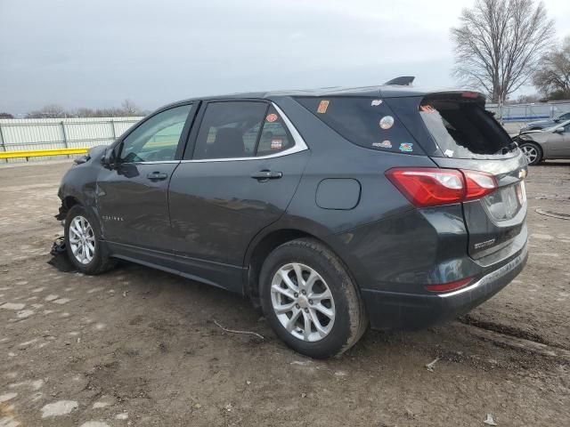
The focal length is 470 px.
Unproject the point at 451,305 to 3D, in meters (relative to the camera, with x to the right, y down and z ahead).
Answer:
(0.93, 0.51, 2.60)

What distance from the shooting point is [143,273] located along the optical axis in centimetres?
497

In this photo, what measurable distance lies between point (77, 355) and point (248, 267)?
1.34m

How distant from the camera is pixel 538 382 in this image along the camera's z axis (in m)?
2.76

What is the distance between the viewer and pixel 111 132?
97.6 feet

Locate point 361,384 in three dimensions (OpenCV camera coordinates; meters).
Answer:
(0.46, 1.03, 2.81)

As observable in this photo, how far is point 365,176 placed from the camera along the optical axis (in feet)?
8.89

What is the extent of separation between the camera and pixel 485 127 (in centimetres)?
324

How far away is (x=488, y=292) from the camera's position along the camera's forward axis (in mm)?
2764

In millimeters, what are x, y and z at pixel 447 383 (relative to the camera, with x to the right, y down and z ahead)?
(969, 1017, 2785)

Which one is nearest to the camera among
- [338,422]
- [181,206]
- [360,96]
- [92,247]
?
[338,422]

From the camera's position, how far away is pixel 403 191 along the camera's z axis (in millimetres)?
2588

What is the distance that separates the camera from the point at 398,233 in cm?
260

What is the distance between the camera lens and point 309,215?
2.88 m

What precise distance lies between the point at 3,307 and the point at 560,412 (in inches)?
169

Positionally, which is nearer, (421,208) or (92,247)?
(421,208)

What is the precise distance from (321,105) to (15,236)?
18.7ft

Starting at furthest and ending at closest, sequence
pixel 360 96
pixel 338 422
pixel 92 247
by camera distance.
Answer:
pixel 92 247 > pixel 360 96 > pixel 338 422

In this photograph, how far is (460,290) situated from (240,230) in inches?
58.9

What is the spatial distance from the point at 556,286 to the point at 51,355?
419 cm

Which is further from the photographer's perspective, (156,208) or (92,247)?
(92,247)

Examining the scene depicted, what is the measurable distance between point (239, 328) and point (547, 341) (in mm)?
2211

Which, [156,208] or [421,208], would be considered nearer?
[421,208]
